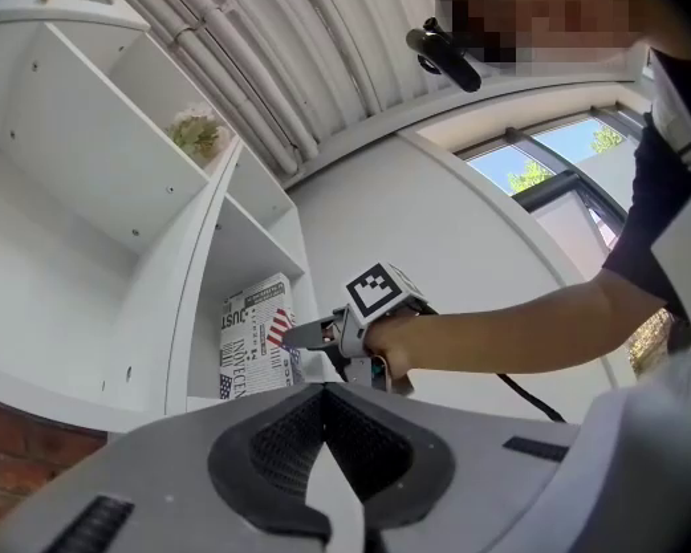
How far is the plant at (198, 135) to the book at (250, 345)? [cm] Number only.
47.9
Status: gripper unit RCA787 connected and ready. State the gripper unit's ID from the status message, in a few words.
RCA787
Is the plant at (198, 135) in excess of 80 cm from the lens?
no
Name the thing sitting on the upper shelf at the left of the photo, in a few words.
A bunch of pale flowers
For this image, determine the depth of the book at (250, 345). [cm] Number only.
35.2
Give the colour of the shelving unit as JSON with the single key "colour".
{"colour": "white"}
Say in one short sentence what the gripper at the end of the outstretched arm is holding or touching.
It is at the edge of a book-like or box-like object covered in newspaper-style print.
